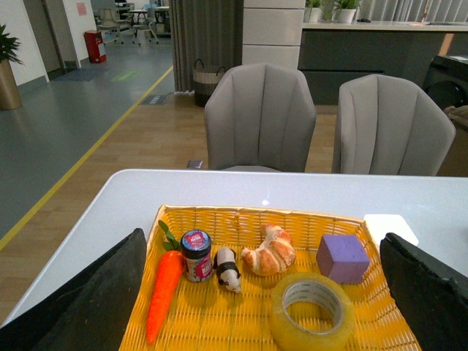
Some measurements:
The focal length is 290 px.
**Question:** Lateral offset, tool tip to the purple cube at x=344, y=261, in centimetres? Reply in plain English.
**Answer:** Taken left-right from the claw, the purple cube at x=344, y=261 is located 16.2 cm right.

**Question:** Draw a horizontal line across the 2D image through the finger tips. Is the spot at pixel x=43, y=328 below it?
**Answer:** Yes.

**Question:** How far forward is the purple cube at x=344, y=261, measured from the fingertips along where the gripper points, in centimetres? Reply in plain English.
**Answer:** Along the tool axis, the purple cube at x=344, y=261 sits beyond the tool tip by 24.7 cm.

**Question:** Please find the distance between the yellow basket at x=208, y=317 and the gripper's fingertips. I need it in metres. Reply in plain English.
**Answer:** The Euclidean distance from the gripper fingertips to the yellow basket at x=208, y=317 is 0.377 m.

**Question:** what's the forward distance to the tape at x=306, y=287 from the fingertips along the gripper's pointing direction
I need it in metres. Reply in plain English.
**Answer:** The approach-axis offset between the TCP and the tape at x=306, y=287 is 0.217 m.

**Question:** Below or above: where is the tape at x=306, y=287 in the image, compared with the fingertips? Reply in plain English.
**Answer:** In the image, the tape at x=306, y=287 is below the fingertips.

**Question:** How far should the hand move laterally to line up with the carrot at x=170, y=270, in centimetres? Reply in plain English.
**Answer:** For the fingers to line up with the carrot at x=170, y=270, the hand should shift 10.6 cm left.

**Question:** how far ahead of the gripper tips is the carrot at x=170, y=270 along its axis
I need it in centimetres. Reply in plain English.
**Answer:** Moving straight along its axis, the tool tip reaches the level of the carrot at x=170, y=270 after 24.3 cm.

